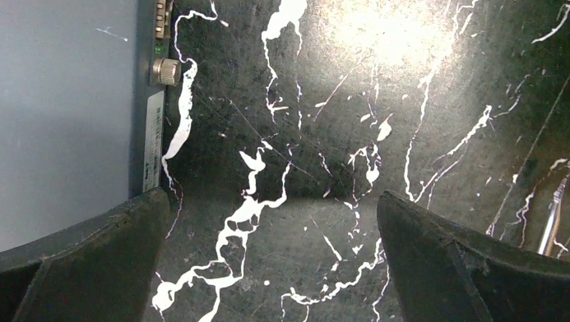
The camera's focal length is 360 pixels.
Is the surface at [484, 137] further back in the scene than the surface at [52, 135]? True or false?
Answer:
true
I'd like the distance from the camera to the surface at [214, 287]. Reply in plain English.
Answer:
19.4 cm from the camera.
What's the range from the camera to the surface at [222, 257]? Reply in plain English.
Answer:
Somewhere near 18.8 cm.
